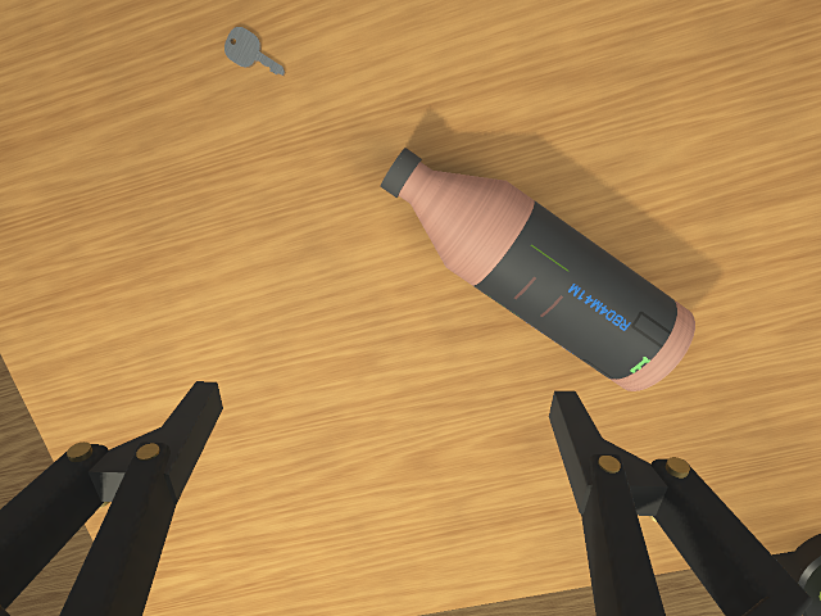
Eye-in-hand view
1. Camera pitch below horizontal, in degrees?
75°
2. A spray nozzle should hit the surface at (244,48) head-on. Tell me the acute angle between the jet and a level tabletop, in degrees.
90°
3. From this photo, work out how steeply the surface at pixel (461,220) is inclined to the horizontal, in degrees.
26°
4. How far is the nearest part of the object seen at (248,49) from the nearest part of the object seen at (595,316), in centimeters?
10 centimeters
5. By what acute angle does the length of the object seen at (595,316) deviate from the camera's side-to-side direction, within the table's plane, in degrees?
34°
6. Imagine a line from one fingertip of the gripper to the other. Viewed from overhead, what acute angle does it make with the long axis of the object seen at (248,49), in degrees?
30°
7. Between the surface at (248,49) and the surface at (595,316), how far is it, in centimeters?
29 centimeters
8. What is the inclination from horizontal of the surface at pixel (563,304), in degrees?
13°
